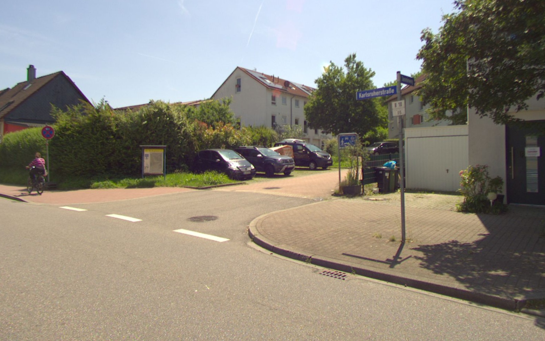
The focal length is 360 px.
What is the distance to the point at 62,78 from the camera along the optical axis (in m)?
33.5

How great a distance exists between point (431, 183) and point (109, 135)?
1468 centimetres

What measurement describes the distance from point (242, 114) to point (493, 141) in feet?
141

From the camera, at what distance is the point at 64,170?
17744 millimetres

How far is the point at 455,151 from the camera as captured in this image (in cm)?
1362

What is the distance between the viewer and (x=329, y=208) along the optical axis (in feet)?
32.5

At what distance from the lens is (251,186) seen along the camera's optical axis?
52.2ft

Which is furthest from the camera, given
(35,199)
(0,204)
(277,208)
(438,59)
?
(35,199)

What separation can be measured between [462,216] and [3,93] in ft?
157

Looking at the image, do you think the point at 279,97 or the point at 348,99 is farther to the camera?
the point at 279,97

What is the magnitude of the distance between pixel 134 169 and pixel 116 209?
27.2ft

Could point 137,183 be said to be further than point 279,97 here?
No

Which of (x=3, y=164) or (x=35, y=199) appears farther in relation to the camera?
(x=3, y=164)

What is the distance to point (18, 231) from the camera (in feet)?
24.3

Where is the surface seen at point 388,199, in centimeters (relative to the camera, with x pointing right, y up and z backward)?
(357, -84, -1143)

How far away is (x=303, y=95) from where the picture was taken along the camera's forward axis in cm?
5527

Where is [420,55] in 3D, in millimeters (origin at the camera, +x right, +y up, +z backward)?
(2713, 2051, -6709)

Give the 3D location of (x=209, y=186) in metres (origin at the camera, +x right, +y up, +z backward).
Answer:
(-2.70, -0.68, -15.70)

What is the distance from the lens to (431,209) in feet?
30.5

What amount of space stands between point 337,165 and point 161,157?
1356cm

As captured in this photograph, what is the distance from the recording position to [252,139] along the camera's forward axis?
24810 millimetres

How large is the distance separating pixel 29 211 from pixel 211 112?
62.4 ft

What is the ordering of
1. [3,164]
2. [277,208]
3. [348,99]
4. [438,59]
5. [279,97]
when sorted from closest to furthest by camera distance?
[438,59]
[277,208]
[3,164]
[348,99]
[279,97]
